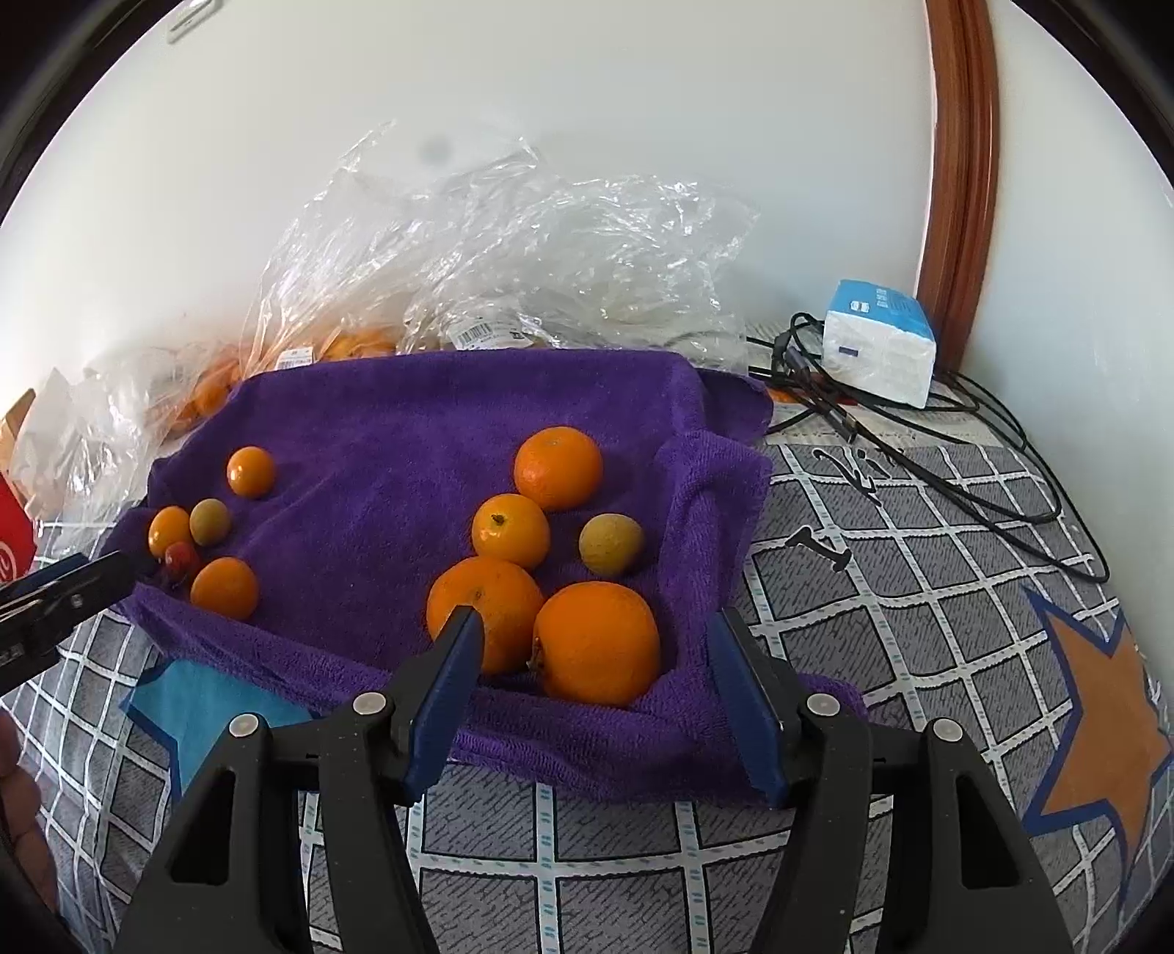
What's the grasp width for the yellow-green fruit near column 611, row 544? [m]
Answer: ~0.026 metres
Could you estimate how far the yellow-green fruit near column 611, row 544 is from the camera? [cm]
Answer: ~16.7 centimetres
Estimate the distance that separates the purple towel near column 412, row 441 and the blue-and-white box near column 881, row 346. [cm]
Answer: ~32.0 centimetres
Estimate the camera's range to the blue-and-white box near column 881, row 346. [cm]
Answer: ~26.1 centimetres
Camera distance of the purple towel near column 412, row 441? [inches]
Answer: ~9.8 inches
